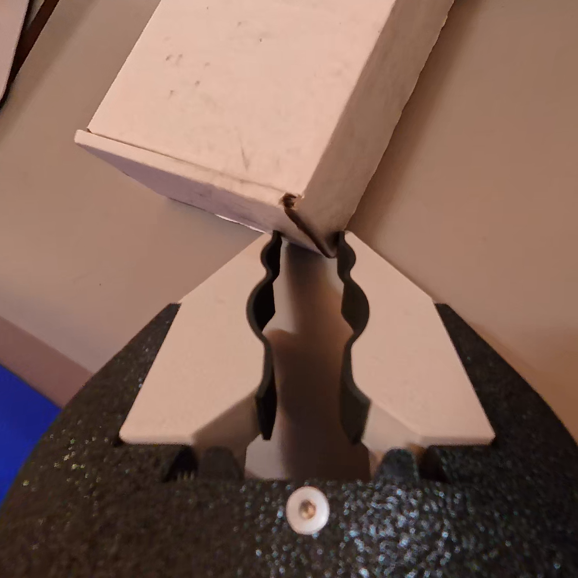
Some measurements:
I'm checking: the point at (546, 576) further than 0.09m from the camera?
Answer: No
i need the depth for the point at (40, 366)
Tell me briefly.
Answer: Looks like 0.200m.
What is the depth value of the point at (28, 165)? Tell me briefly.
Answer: Depth: 0.247m.
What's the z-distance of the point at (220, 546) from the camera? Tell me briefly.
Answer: It's 0.049m away.
